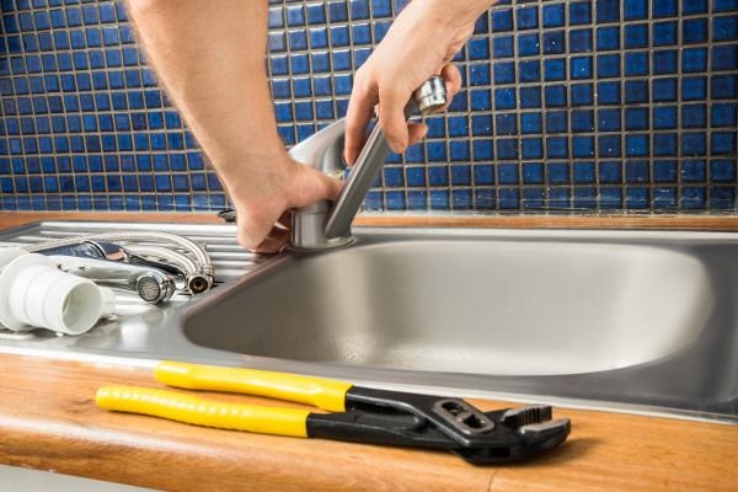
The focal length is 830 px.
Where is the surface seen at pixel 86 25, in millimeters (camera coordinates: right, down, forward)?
(-439, -343, 1291)

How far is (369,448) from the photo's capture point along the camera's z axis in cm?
46

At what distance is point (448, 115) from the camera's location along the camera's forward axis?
1.09 m

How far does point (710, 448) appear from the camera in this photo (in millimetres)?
427

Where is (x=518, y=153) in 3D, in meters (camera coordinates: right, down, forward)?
(0.19, -0.12, 1.06)

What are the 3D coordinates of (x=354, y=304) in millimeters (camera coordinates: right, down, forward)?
(-17, 69, 985)

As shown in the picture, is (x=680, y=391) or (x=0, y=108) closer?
(x=680, y=391)

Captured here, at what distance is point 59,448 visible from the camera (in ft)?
1.71

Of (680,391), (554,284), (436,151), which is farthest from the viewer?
(436,151)

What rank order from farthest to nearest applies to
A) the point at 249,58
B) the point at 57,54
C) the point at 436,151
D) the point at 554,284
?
the point at 57,54
the point at 436,151
the point at 554,284
the point at 249,58

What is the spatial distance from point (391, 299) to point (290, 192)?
19cm

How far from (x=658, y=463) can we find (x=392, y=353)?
21.9 inches

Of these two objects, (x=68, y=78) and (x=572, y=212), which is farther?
(x=68, y=78)

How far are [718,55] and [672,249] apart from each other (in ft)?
0.80

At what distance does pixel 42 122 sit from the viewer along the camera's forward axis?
1.37 meters

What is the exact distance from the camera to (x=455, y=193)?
1.11 m

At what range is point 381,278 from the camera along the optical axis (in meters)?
1.00

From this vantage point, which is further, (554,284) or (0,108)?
(0,108)

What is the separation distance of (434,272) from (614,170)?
26cm

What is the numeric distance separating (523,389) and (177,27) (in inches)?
16.8

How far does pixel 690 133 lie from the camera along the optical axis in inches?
38.5

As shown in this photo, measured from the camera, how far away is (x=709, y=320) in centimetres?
66

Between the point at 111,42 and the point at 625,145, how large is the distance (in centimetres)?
79
